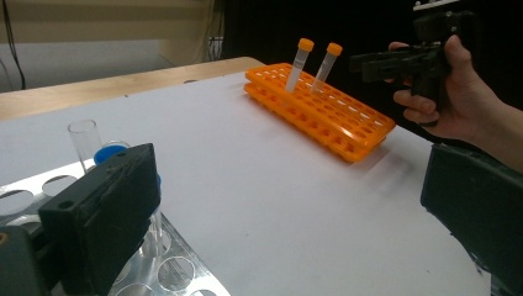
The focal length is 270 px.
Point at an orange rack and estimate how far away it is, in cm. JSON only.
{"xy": [327, 114], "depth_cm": 40.1}
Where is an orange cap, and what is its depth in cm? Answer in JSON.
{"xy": [306, 45], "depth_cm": 38.1}
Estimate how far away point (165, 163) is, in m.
0.307
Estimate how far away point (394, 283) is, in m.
0.253
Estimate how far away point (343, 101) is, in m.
0.454
